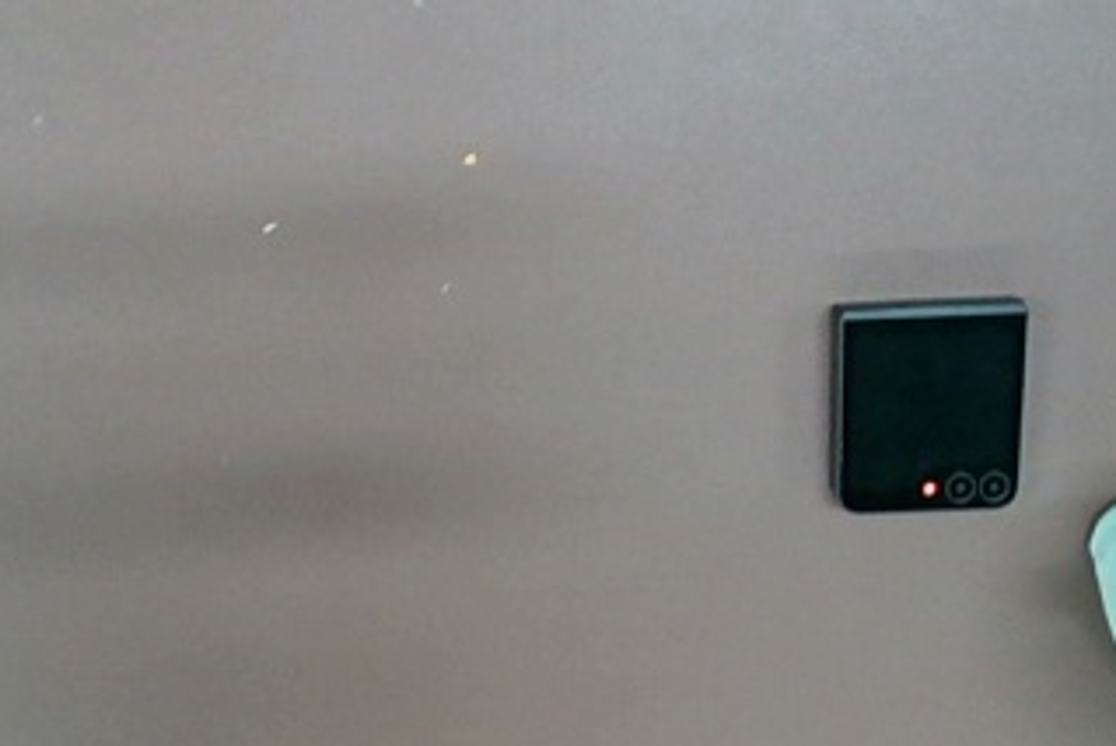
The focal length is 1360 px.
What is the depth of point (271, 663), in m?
0.584
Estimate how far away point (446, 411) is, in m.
0.549
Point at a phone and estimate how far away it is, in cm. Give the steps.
Pixel: (932, 404)
Opposite edges: (928, 302), (928, 509)
Size in the image = 509 − 302 = 207 px
Real size ≈ 8.3 cm
Depth = focal length × real size / size in the image = 1360 × 8.3 / 207 = 54.5 cm
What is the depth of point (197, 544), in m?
0.570
